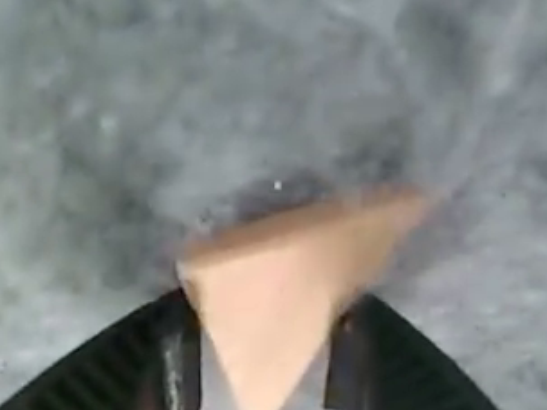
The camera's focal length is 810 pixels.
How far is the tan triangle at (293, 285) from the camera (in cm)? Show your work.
Real size ≈ 2.0 cm
Edge pixels: (223, 232), (337, 318)
Size in the image = √((337 − 223)² + (318 − 232)²) = 143 px
Distance from the camera = focal length × real size / size in the image = 810 × 2.0 / 143 = 11.3 cm
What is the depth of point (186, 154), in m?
0.112
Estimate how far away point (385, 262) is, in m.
0.118
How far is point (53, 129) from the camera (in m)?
0.111
